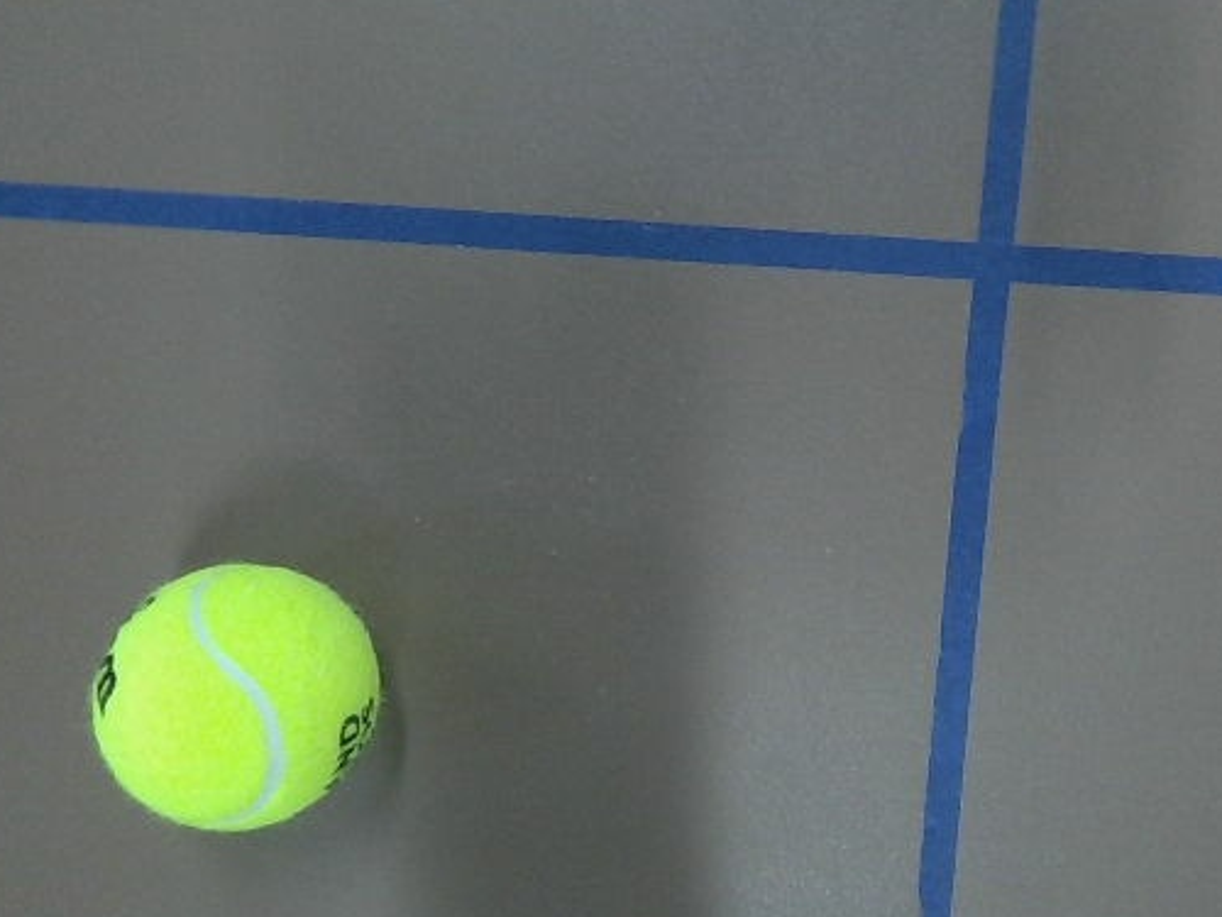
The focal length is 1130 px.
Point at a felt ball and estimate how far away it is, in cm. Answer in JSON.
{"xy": [235, 688], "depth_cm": 27.0}
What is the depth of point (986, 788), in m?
0.33
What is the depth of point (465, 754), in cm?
33.3
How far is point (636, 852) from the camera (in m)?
0.33
